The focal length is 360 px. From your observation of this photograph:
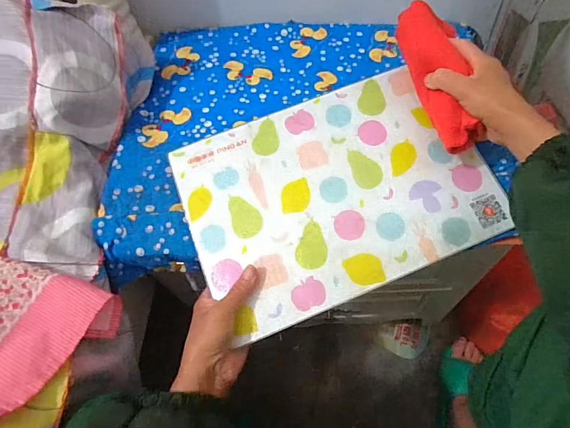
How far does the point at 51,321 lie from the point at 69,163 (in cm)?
18.1

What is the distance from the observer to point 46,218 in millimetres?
443

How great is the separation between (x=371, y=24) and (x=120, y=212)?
483 millimetres

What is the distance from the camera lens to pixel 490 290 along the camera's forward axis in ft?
2.249

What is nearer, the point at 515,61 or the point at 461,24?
the point at 461,24

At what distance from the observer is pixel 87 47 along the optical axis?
470 mm

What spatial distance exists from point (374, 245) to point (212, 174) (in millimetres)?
209

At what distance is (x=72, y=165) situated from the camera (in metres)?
0.456

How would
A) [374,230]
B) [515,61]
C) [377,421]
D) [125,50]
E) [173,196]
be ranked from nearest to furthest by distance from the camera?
[374,230] → [173,196] → [125,50] → [377,421] → [515,61]

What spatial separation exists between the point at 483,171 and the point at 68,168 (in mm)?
485

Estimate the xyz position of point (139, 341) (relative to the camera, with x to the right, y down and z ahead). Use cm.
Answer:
(-21.8, 19.5, 59.0)

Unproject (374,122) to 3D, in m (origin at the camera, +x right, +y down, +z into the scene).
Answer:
(0.113, -0.114, 0.443)

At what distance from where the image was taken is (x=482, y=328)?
0.706 meters

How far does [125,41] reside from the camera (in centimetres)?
52.2

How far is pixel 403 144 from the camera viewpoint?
0.427m

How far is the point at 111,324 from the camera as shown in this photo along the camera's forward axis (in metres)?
0.408

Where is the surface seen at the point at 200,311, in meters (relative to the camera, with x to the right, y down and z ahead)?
(-0.086, 0.101, 0.393)

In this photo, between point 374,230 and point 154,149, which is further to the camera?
point 154,149

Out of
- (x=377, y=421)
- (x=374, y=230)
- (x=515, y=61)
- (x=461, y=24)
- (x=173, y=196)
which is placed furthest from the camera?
(x=515, y=61)

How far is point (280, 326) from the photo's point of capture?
0.383 m

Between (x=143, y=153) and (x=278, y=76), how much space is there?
0.219 metres

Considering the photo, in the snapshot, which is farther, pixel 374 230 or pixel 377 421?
pixel 377 421

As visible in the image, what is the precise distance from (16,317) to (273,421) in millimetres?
532
